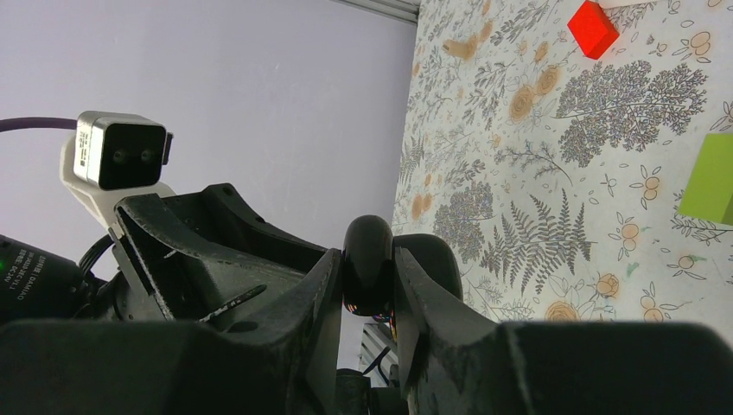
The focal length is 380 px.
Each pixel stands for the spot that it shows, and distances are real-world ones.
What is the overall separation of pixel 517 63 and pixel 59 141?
31.43 inches

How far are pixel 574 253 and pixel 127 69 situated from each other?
2.701ft

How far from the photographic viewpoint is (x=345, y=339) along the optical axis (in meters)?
0.844

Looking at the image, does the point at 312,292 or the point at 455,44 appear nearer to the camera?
the point at 312,292

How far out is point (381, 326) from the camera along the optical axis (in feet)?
2.455

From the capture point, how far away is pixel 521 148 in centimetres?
40.1

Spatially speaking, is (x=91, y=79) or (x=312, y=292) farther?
(x=91, y=79)

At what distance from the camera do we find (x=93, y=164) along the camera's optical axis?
212 millimetres

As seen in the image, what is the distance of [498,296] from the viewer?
404mm

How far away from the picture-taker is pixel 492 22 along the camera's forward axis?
0.498 m

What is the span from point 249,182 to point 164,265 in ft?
1.991

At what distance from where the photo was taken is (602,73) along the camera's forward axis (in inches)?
12.35

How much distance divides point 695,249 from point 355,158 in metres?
0.677

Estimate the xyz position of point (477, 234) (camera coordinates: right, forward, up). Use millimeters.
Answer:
(133, 461, -28)

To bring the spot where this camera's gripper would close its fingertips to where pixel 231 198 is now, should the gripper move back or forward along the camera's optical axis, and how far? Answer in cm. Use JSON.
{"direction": "forward", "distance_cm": 10.3}

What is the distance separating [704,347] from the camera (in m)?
0.032

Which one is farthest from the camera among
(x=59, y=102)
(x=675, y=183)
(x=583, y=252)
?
(x=59, y=102)

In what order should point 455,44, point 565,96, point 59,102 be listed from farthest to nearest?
point 59,102, point 455,44, point 565,96

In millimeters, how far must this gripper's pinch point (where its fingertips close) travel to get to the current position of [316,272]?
37

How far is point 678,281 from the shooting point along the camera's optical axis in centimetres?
23.4

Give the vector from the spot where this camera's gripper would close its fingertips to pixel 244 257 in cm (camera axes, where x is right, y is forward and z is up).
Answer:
(-6.6, 4.8, -0.6)

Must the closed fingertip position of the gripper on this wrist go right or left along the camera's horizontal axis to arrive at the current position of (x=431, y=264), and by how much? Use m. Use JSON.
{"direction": "right", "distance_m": 0.028}

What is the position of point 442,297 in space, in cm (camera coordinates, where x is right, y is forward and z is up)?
(1.8, 9.4, -2.2)

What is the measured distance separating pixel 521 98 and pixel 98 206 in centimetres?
40.1

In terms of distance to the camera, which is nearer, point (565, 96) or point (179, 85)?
point (565, 96)

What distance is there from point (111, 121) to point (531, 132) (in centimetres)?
36.5

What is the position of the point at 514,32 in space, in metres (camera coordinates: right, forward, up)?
(0.173, 0.445, 0.215)
